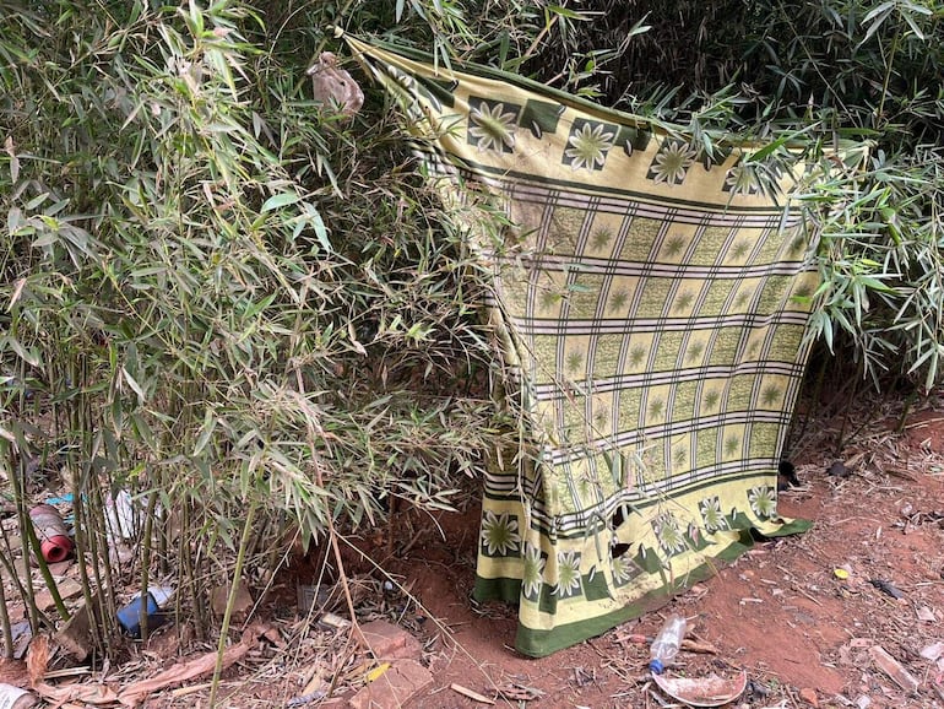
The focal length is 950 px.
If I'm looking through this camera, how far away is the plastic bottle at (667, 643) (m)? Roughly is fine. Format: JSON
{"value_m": 2.7}
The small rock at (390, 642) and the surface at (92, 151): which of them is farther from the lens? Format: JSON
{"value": "small rock at (390, 642)"}
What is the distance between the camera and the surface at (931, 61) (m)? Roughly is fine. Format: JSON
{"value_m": 3.1}
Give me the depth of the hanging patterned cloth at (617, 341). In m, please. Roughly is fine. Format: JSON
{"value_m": 2.8}
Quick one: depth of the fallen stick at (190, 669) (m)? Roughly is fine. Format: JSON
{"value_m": 2.5}
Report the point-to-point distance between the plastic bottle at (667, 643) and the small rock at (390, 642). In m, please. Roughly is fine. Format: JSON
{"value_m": 0.8}
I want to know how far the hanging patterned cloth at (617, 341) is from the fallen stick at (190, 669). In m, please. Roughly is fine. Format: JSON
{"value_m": 1.5}
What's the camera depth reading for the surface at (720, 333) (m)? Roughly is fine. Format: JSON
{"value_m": 3.1}
